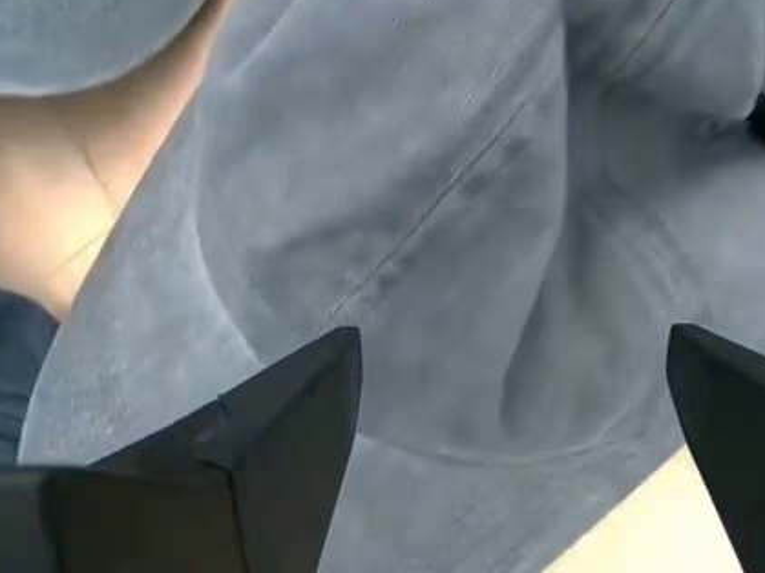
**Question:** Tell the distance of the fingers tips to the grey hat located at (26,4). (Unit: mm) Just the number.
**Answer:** 147

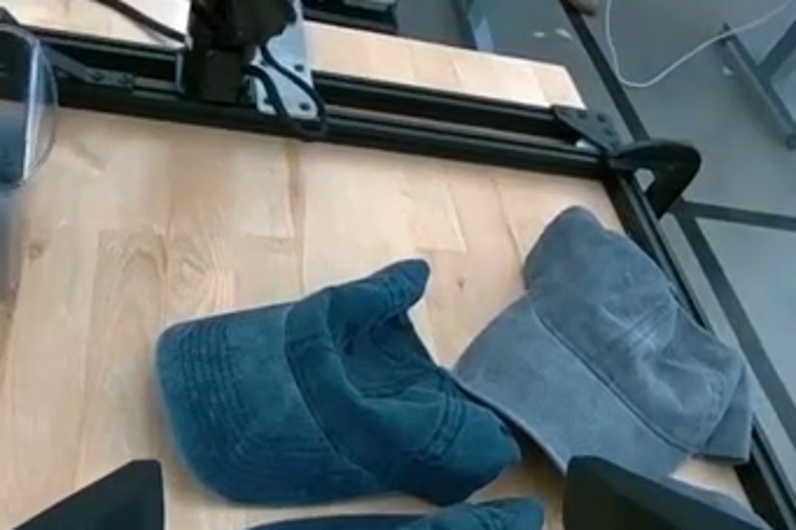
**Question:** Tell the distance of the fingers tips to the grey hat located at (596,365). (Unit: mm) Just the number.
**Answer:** 420

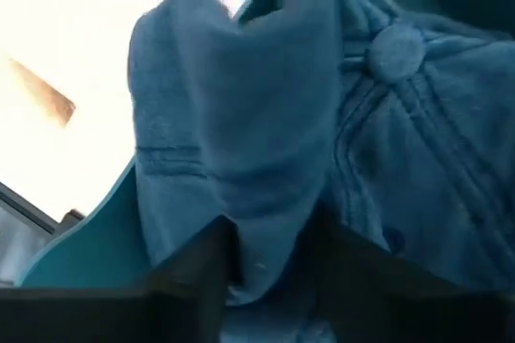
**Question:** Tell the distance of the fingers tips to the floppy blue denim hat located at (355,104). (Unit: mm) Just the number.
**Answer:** 53

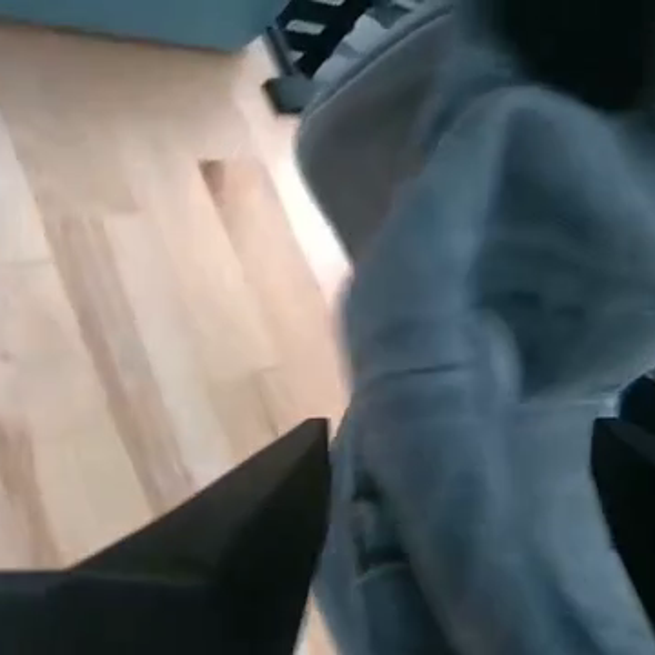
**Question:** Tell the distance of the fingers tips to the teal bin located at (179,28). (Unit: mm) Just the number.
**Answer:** 347

